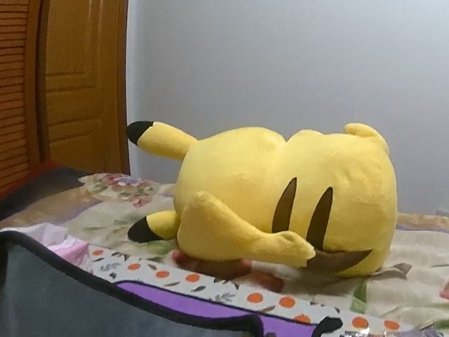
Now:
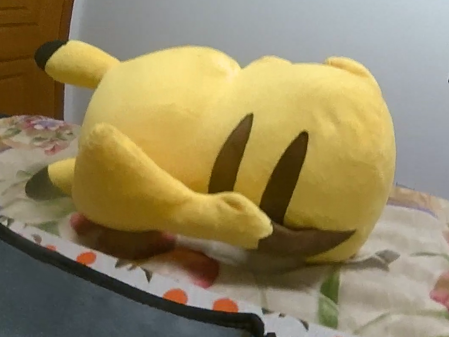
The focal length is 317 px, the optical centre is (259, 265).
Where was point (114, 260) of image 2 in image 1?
[212, 279]
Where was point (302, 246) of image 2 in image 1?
[336, 263]
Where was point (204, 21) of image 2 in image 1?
[248, 79]
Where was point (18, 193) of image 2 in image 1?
[121, 237]
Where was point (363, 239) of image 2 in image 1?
[382, 256]
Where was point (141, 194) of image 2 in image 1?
[229, 234]
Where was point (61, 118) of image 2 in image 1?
[130, 171]
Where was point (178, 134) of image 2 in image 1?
[249, 194]
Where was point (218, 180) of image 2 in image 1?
[278, 223]
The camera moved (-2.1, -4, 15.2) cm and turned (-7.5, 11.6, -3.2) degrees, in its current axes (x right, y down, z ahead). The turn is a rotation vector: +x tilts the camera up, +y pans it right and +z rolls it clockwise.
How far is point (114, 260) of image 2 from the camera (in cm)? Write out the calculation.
Match in image 1: (212, 279)
Lens distortion: too large to triangulate
Depth ≈ 27.1 cm
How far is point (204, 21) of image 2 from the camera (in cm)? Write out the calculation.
Match in image 1: (248, 79)
Lens distortion: too large to triangulate
Depth ≈ 107.2 cm
